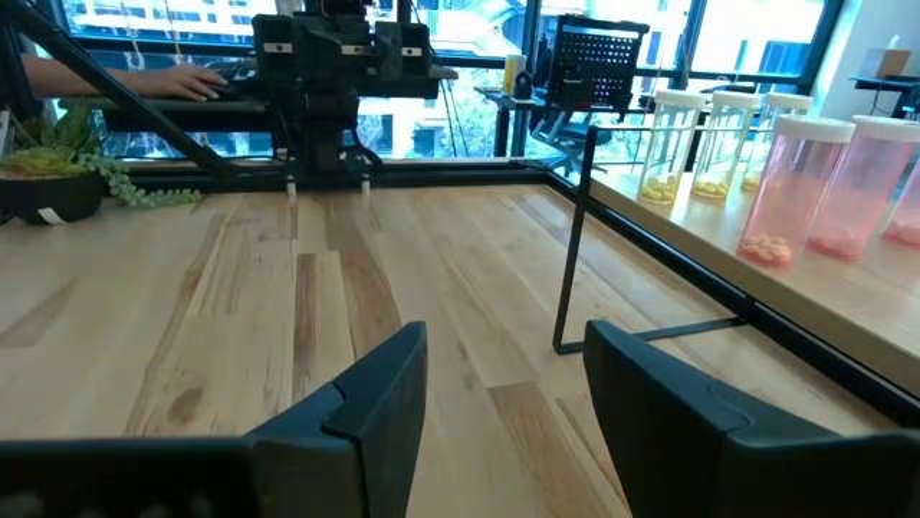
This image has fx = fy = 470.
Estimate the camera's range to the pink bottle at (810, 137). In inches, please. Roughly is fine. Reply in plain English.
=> Seen from the camera, the pink bottle at (810, 137) lies at a depth of 7 inches.
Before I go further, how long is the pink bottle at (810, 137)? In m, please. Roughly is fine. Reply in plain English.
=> The estimated length of the pink bottle at (810, 137) is 0.06 meters.
